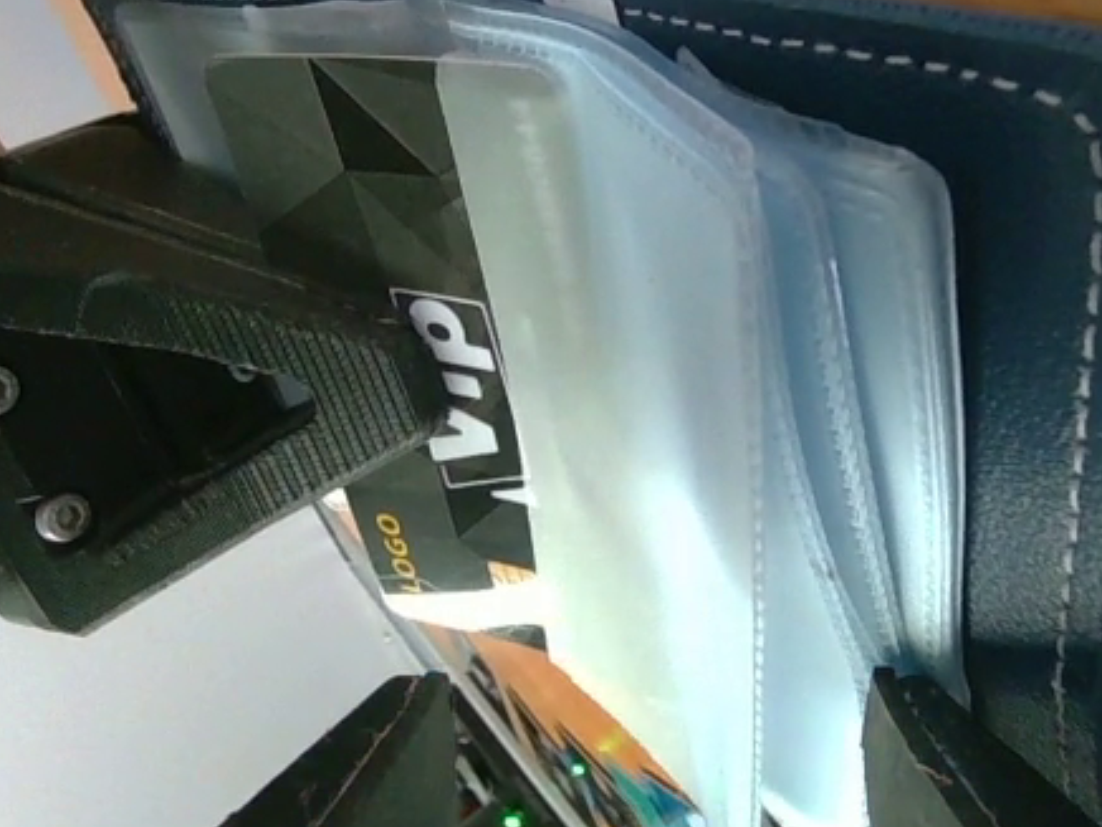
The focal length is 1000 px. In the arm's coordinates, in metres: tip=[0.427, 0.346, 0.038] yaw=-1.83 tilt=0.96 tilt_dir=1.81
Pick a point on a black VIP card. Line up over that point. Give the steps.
Black VIP card: pixel (339, 140)
Spot straight below the gripper: (742, 662)
Offset right in the image ≈ -0.065 m
Offset up in the image ≈ 0.028 m
Image right, in the arm's axes = (cos(yaw), sin(yaw)) = (cos(-1.83), sin(-1.83)) = (-0.256, -0.967)
Image up, in the arm's axes = (-sin(yaw), cos(yaw)) = (0.967, -0.256)
Move = offset right * image right + offset up * image up = -0.065 * (-0.256, -0.967) + 0.028 * (0.967, -0.256) = (0.044, 0.056) m
Goal = tip + move = (0.427, 0.346) + (0.044, 0.056) = (0.471, 0.402) m
Length of the move = sqrt(0.044^2 + 0.056^2) = 0.071 m
Lined up to begin with (within 0.02 m)? 0.071 >= 0.02, so no
